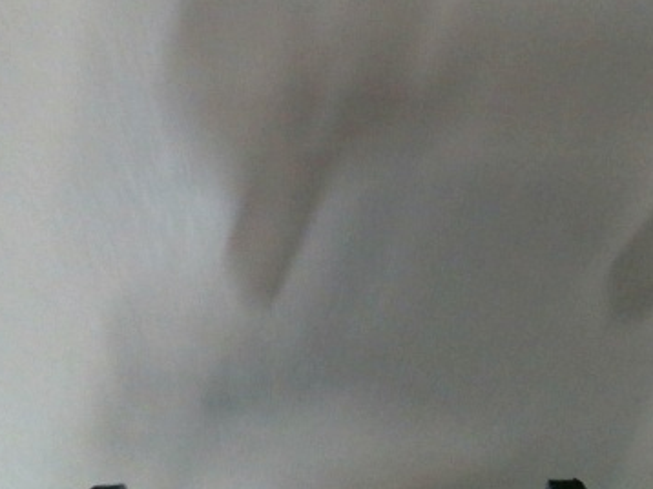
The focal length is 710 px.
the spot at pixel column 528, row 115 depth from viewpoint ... 14 centimeters
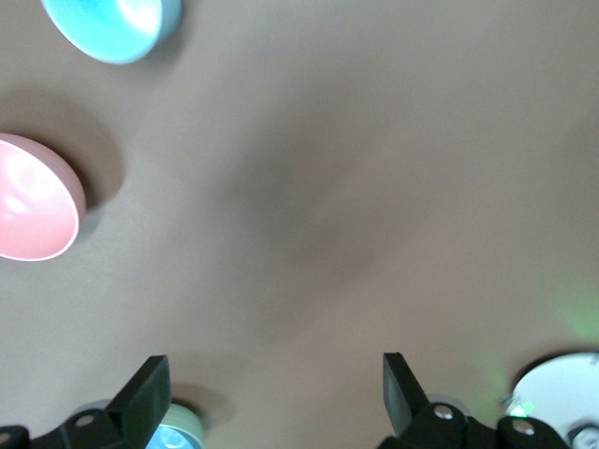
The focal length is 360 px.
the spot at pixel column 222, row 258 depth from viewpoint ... 43 centimeters
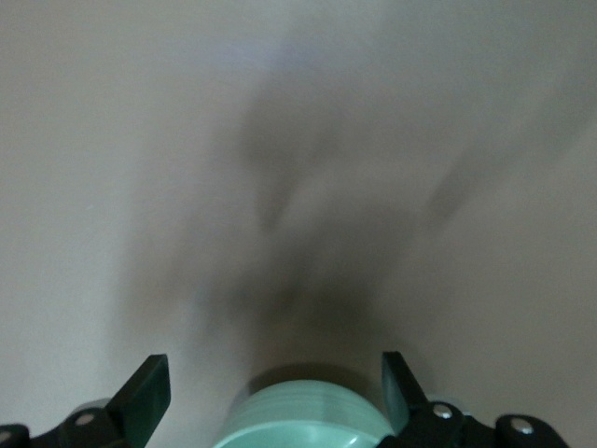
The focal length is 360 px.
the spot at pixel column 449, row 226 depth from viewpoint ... 20 centimeters
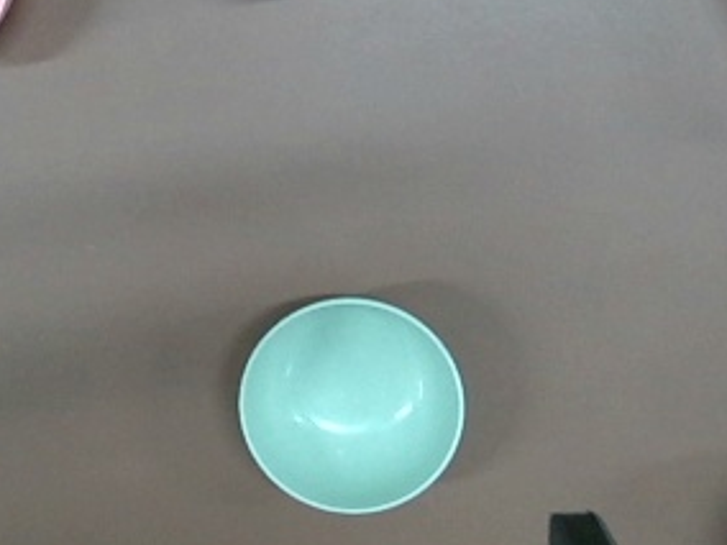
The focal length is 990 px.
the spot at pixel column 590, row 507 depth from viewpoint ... 66 centimeters
